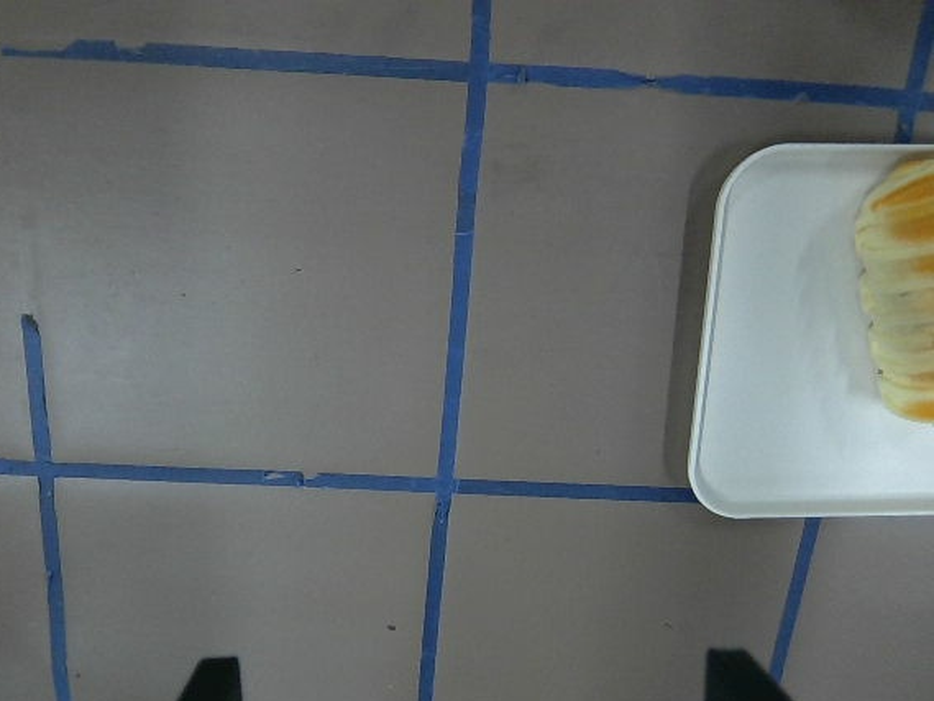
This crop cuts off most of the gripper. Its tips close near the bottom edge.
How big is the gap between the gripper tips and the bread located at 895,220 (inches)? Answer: 14.5
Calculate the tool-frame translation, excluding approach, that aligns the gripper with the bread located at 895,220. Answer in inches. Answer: right 9.4, up 4.8
